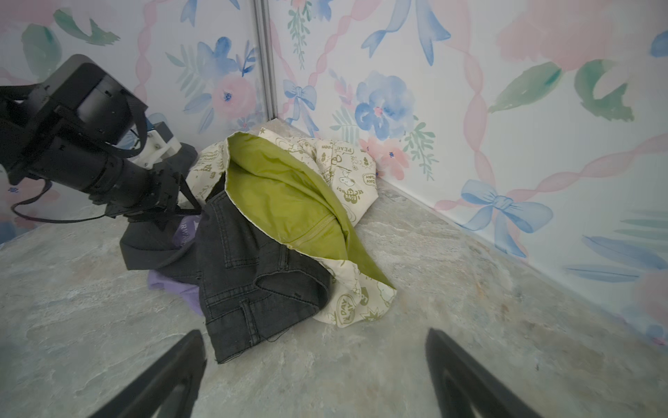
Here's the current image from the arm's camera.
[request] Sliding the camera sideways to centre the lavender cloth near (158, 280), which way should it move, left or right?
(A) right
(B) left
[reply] B
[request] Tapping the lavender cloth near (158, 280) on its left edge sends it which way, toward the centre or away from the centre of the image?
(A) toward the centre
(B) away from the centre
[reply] A
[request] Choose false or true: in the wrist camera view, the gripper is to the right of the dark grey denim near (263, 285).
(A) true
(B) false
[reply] A
